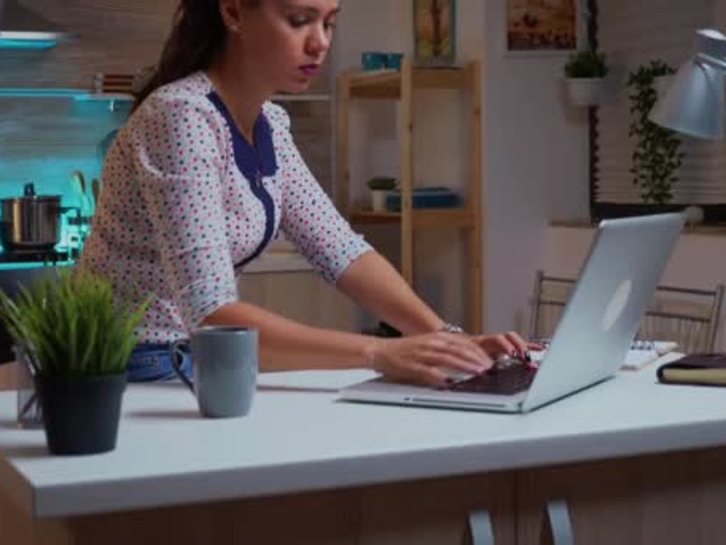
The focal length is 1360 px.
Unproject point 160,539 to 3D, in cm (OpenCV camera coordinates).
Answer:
(-21, 28, 142)

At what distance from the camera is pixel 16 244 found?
4.60 m

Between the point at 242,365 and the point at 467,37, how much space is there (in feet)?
10.8

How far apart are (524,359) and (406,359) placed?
0.23 meters

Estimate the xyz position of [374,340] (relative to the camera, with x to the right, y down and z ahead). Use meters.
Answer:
(0.02, 0.09, 1.88)

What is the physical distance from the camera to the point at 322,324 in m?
4.72

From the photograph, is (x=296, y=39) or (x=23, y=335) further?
(x=296, y=39)

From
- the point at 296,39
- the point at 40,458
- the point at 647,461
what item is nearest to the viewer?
the point at 40,458

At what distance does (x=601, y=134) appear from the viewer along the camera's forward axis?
4.78 m

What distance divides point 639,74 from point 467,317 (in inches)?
44.1

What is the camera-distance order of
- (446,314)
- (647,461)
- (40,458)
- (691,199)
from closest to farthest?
(40,458) → (647,461) → (691,199) → (446,314)

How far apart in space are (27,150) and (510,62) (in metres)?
1.75

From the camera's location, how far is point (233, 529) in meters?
1.45

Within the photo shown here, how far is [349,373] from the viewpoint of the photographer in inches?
80.0

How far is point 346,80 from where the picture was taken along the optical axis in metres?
5.16

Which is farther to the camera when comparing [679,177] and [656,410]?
[679,177]

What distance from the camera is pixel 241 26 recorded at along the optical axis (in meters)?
2.09

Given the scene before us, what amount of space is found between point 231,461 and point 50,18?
3809mm

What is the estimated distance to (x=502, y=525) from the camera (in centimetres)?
159

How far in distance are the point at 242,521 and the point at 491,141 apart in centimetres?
333

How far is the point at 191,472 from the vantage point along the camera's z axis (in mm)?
1345

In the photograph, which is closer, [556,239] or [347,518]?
[347,518]

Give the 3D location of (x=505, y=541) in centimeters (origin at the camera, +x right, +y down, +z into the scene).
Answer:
(17, 32, 160)
